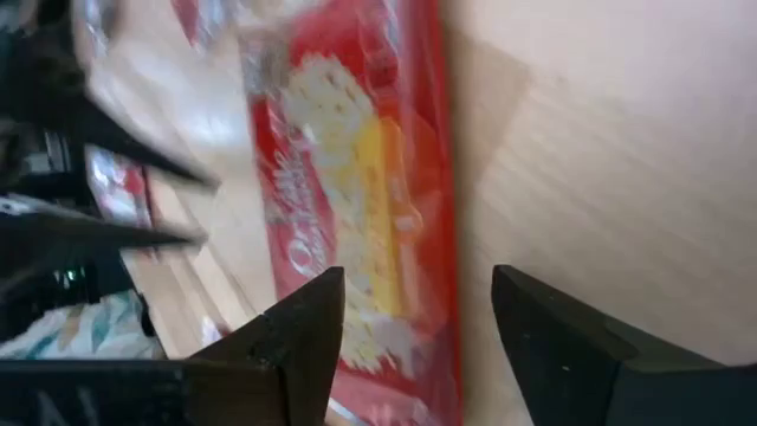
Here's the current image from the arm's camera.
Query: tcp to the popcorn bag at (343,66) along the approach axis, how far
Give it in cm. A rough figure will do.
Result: 3 centimetres.
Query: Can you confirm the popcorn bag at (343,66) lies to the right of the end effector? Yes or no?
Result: No.
